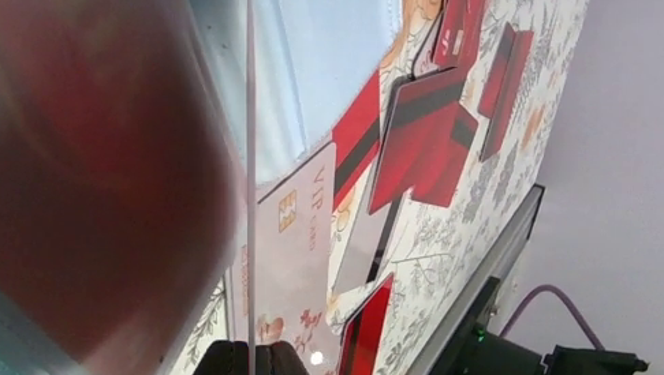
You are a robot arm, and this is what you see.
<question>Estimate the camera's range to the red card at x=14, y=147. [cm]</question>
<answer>6.8</answer>
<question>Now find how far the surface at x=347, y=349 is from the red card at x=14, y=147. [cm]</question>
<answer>22.9</answer>
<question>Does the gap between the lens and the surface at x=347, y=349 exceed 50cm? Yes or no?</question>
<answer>No.</answer>
